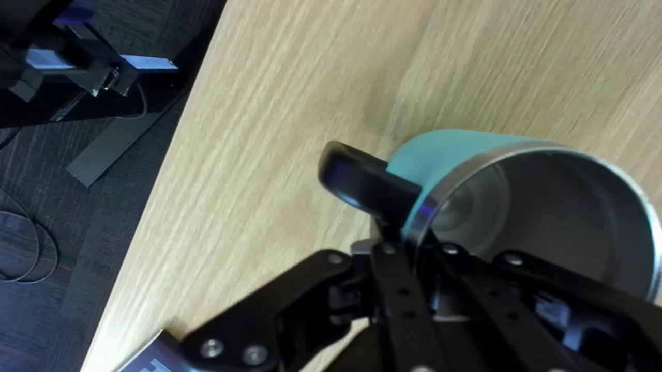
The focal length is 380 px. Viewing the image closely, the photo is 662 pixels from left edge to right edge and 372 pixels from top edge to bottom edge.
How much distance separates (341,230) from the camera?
25.4 centimetres

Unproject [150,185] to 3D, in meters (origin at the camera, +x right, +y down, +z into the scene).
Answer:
(-0.502, -0.006, 1.053)

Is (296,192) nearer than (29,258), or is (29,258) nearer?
(296,192)

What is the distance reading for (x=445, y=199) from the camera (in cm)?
13.4

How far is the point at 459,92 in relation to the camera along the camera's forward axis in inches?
9.23

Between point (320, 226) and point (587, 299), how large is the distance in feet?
0.555

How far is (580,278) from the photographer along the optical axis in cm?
11.1

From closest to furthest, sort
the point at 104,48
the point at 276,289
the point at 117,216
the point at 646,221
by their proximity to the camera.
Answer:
the point at 276,289, the point at 646,221, the point at 104,48, the point at 117,216

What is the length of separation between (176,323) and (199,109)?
0.150 metres

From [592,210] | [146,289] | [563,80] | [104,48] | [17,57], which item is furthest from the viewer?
[104,48]

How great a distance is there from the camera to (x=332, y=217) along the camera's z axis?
0.824 feet

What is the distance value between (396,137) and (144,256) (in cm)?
18.3

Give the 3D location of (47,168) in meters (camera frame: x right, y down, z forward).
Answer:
(-0.762, -0.050, 1.020)

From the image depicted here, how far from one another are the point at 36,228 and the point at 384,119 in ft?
3.956

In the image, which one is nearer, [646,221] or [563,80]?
[646,221]

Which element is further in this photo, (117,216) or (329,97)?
(117,216)

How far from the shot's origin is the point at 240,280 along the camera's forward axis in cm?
26.0

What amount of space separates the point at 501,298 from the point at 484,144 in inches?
2.74

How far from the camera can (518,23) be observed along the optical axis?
227 millimetres

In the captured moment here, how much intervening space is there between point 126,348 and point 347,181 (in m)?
0.227

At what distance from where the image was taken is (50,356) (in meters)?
1.181

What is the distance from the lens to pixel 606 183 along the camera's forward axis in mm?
143

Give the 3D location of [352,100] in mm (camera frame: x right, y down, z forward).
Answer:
(13, -53, 233)
